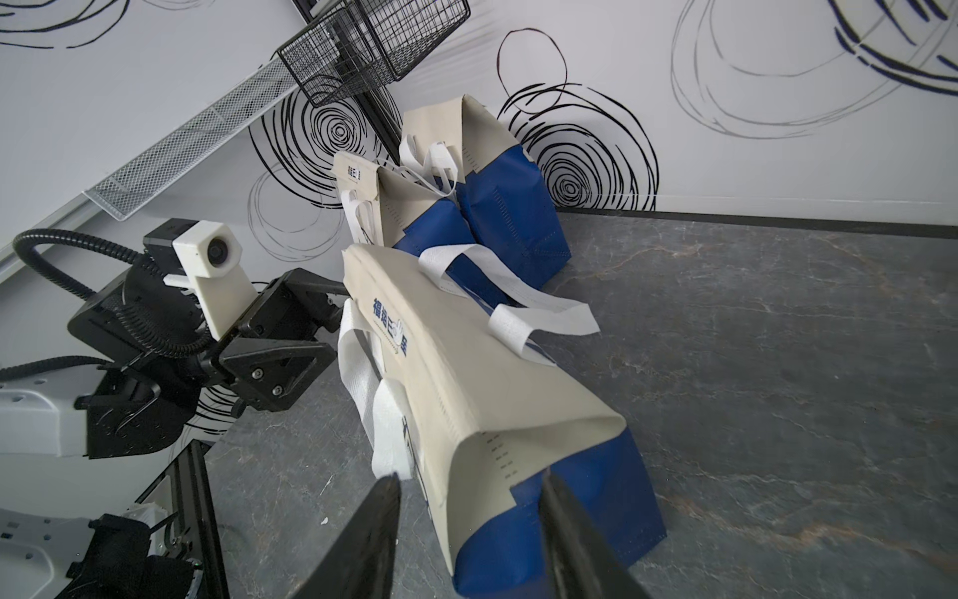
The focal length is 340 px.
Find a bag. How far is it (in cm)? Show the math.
Position in the image: (503, 196)
Edges: (417, 109), (566, 261)
Apparent size = √((566 − 417)² + (261 − 109)²) = 213 px
Real size ≈ 28.3 cm
Distance from the camera = focal length × real size / apparent size = 340 × 28.3 / 213 = 45.2 cm
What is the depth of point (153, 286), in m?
0.24
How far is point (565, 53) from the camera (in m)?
0.46
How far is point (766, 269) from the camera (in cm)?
36.8
